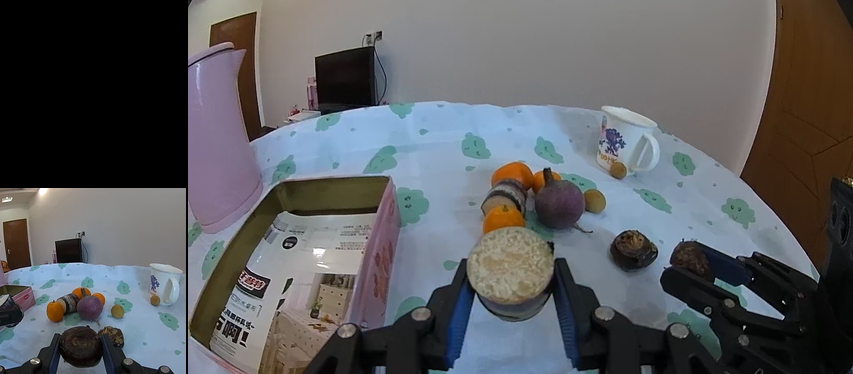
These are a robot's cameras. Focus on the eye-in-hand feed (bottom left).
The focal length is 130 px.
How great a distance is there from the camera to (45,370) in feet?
0.190

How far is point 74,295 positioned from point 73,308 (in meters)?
0.028

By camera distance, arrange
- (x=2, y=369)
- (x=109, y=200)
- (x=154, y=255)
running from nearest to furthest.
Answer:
(x=2, y=369) → (x=154, y=255) → (x=109, y=200)

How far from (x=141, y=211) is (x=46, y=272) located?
123.1cm

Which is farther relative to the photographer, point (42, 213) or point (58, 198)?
point (42, 213)

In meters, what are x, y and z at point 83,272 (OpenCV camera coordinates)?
(-0.033, -0.030, 0.465)

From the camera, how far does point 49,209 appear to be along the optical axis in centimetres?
255.4

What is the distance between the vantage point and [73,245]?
6.394 feet

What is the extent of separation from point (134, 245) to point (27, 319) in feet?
4.454

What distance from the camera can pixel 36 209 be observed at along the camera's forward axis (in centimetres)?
308.0

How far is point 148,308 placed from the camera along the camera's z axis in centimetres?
28.2

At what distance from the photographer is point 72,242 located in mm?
1959

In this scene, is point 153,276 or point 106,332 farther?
point 153,276

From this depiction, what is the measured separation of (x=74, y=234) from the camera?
6.855 ft

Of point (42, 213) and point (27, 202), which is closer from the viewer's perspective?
point (42, 213)

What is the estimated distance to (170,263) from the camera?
1.077 m

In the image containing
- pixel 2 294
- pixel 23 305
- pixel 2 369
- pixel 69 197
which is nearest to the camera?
pixel 2 369

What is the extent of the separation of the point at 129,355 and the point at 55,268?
1.395 ft

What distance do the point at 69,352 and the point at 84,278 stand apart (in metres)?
0.371

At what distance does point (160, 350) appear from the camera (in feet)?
0.515

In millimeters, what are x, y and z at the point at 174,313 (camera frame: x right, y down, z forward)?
(205, 68, 260)

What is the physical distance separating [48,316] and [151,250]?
1266 mm

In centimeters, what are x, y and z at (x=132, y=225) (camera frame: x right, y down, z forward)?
(45.5, -64.1, 129.1)
